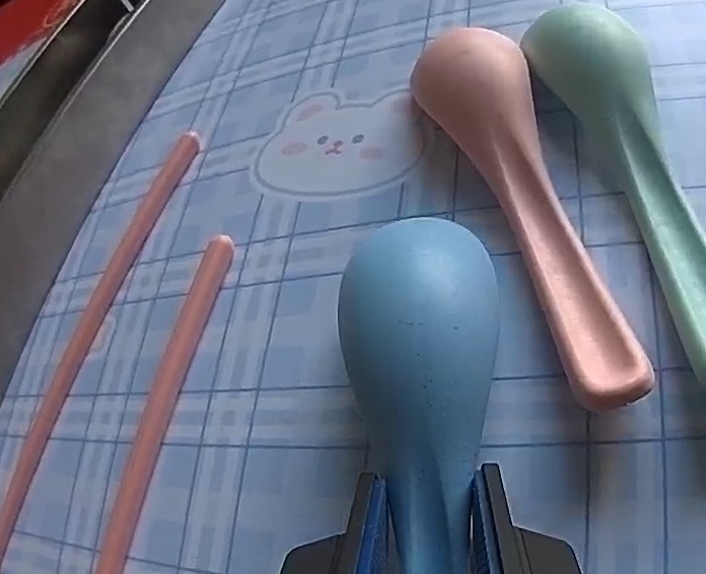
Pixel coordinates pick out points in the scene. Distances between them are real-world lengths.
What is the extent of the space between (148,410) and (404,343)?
91 mm

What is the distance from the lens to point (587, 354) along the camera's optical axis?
0.121 meters

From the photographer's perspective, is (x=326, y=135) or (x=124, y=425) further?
(x=326, y=135)

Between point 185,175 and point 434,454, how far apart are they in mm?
164

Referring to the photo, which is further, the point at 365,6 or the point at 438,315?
the point at 365,6

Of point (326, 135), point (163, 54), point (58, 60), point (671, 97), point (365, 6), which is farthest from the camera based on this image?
point (58, 60)

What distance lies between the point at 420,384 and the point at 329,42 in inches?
6.91

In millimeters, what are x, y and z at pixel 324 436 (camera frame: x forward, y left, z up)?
(152, 7, -37)

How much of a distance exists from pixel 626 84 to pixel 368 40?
11.6 centimetres

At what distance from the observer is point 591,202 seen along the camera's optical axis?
0.154 m

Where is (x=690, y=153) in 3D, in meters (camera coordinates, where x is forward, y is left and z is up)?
(0.149, -0.089, 0.038)

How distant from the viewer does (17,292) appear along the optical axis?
0.743 ft

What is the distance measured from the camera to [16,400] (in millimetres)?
217

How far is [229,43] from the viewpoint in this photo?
285mm

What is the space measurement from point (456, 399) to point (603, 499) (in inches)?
1.47

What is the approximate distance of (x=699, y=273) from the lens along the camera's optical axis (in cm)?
12.4

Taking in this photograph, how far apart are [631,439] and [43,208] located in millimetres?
227

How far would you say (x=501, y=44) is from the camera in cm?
17.7

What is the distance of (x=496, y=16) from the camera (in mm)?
212

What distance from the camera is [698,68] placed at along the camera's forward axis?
0.535 ft

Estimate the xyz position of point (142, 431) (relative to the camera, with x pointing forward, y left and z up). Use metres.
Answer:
(0.174, 0.063, -0.041)

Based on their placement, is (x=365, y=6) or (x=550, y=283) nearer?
(x=550, y=283)

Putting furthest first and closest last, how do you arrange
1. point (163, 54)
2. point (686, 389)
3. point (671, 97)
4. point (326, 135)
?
1. point (163, 54)
2. point (326, 135)
3. point (671, 97)
4. point (686, 389)
